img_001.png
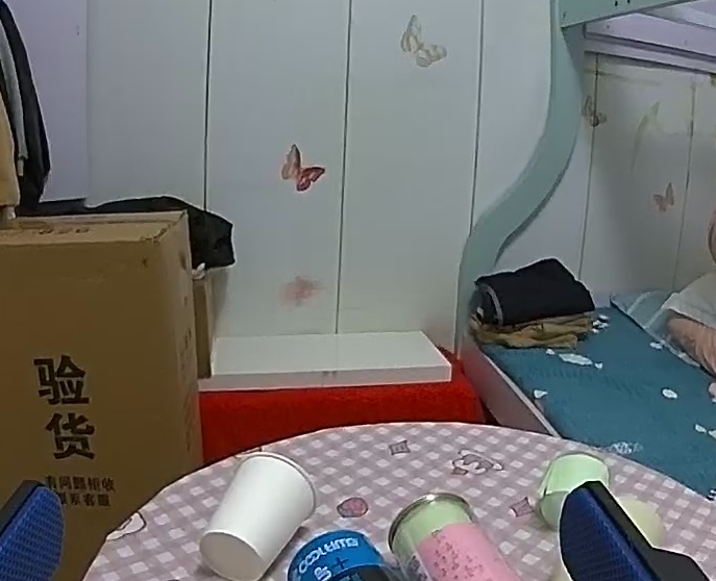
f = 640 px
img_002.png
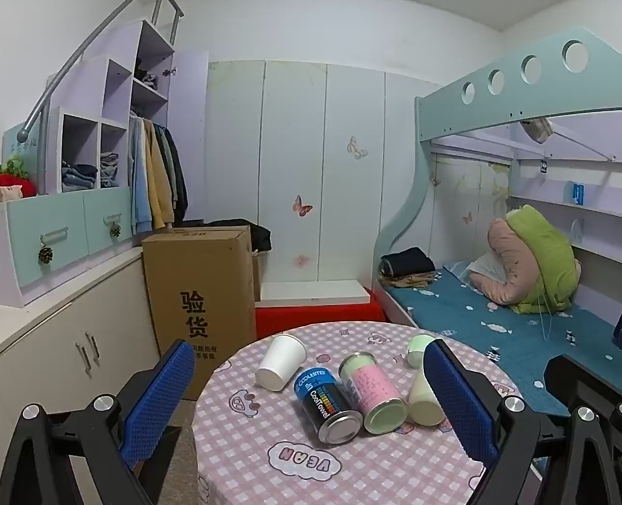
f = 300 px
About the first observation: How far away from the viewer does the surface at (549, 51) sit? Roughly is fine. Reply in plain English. It's roughly 184 cm from the lens.
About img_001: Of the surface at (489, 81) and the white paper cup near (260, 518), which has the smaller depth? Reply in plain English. The white paper cup near (260, 518) is nearer.
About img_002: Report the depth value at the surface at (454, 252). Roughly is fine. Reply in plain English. It's 203 cm away.
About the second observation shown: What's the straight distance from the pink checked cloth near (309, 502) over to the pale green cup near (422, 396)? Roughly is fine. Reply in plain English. ~21 cm
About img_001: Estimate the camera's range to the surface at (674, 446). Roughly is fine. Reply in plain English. Approximately 119 cm.
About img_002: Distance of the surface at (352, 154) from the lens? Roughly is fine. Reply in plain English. Its depth is about 181 cm.
